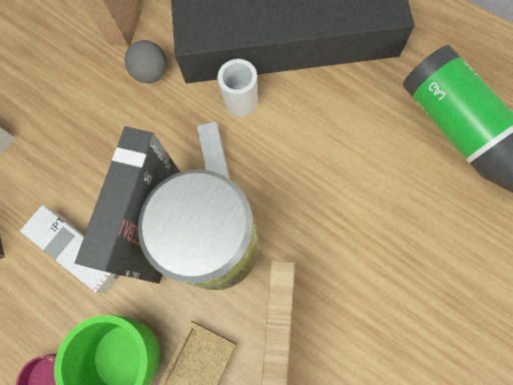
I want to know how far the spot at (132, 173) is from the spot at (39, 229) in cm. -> 15
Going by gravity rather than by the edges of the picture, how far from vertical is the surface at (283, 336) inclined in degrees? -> 90
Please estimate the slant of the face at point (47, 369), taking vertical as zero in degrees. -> 90
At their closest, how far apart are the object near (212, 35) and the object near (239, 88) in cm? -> 1
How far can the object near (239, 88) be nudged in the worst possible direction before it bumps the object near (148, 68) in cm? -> 6
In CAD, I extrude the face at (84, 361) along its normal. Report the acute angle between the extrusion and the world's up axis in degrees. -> 83
